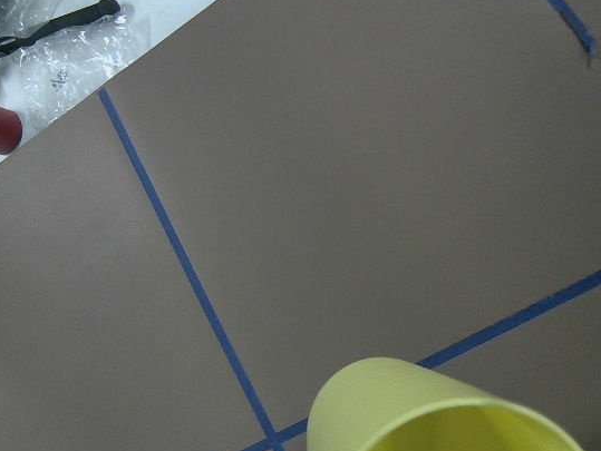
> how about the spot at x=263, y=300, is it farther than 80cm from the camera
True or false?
false
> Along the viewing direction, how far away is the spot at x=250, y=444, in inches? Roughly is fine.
19
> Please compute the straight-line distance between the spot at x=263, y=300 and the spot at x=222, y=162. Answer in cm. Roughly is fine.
14
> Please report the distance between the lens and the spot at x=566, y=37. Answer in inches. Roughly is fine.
17
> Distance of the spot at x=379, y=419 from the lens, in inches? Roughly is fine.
6
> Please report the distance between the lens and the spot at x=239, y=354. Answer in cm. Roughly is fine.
48
